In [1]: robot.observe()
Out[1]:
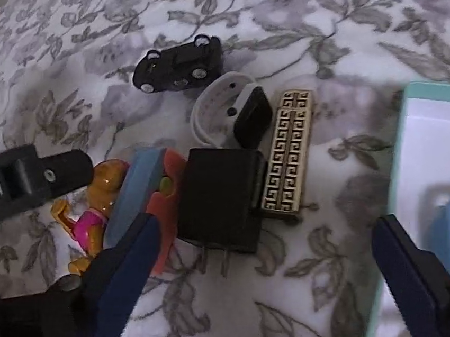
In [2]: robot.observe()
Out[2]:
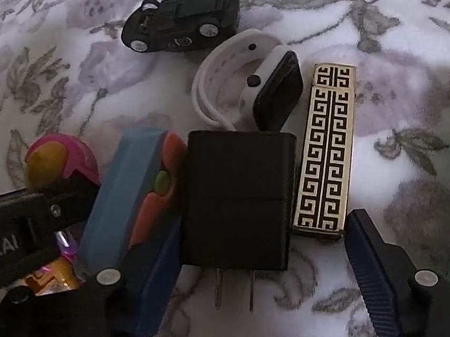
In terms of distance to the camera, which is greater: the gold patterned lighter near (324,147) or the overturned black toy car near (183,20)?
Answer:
the overturned black toy car
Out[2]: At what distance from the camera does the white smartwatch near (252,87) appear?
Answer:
approximately 0.127 m
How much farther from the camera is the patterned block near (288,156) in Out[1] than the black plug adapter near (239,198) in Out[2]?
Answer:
0.068 m
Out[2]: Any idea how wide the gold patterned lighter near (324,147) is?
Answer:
approximately 0.020 m
